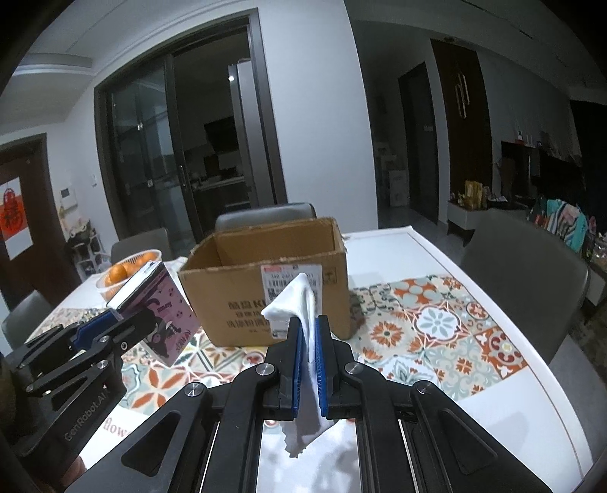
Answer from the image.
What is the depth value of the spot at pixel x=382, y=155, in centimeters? Roughly 324 centimeters
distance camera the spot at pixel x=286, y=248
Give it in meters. Roughly 0.42 meters
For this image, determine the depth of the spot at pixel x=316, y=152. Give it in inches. Roughly 53 inches
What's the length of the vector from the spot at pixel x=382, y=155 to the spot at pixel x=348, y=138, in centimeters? Roughly 233 centimeters
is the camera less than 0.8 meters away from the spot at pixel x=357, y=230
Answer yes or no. No
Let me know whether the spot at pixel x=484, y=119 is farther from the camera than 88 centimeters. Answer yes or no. Yes
